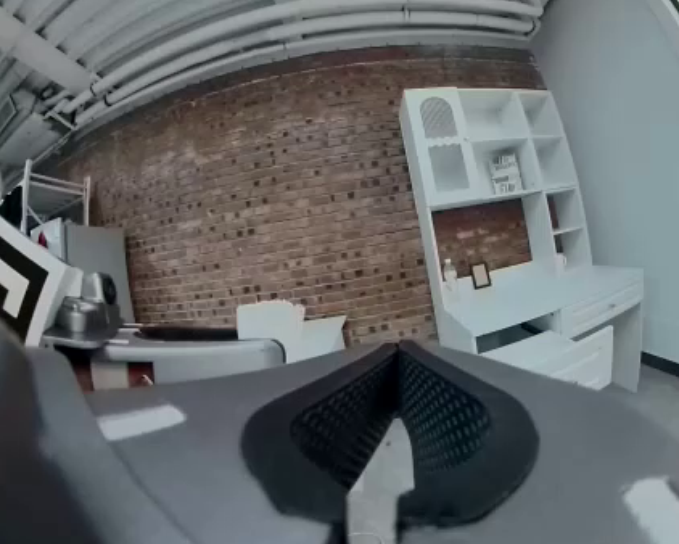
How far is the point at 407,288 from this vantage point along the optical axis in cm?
141.0

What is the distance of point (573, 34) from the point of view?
59.5 cm

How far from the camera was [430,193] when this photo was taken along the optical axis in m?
1.030

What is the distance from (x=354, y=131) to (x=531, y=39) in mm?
1705

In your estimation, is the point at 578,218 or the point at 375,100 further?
the point at 375,100

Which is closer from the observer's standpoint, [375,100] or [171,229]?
[375,100]

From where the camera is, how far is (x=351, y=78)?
129.0 cm

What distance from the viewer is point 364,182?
1.368 meters

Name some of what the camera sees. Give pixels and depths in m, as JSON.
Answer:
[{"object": "drawer", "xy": [562, 359], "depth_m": 0.500}]

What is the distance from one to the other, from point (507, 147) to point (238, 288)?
1.866 meters

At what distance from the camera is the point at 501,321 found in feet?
2.565

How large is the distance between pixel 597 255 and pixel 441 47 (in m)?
1.891

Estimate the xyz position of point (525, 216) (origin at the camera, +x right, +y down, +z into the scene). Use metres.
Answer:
(1.127, -0.305, 1.171)

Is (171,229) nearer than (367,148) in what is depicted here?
No

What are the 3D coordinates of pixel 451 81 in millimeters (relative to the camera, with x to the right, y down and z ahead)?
(716, -1291, 1197)

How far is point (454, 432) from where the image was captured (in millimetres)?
68

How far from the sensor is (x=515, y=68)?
109.0 centimetres

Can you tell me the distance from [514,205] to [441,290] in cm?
82.4
